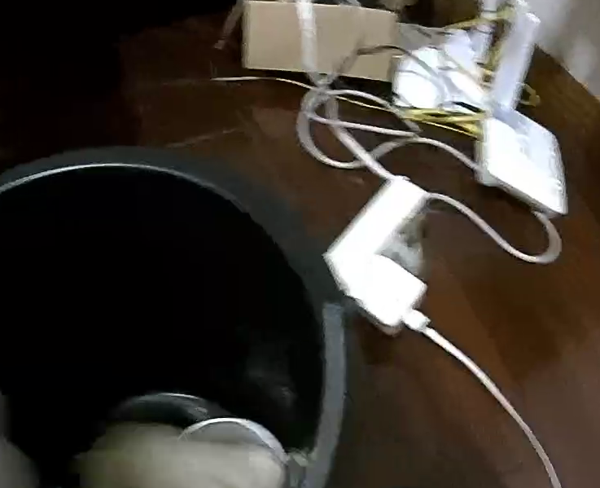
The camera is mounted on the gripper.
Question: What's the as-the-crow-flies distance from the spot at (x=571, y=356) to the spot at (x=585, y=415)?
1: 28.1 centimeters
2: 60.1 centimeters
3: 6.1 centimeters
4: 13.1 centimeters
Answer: 3

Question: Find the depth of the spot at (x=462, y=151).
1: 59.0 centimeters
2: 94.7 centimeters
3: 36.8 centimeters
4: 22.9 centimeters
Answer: 1

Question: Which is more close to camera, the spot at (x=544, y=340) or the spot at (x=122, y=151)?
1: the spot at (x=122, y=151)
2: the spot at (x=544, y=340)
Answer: 1

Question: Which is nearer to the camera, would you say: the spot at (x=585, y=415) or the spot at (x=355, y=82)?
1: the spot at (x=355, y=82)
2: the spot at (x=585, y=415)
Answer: 2

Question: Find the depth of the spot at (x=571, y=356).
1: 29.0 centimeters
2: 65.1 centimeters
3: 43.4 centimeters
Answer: 3

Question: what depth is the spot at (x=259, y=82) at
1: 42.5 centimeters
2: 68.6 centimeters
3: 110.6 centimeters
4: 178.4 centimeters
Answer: 2

